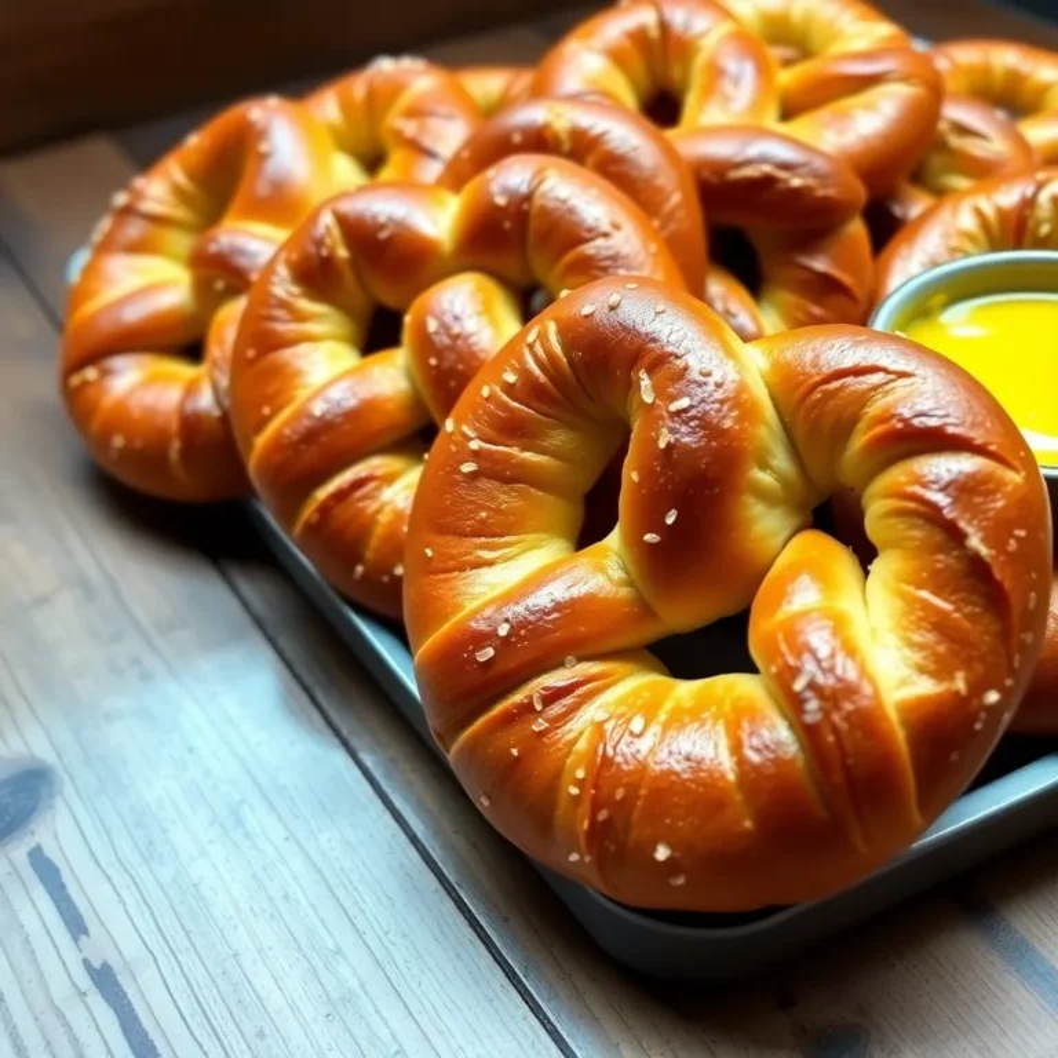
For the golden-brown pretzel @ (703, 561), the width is 4.9 inches.
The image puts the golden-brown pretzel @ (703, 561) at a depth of 15.8 inches.
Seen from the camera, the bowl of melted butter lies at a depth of 18.6 inches.
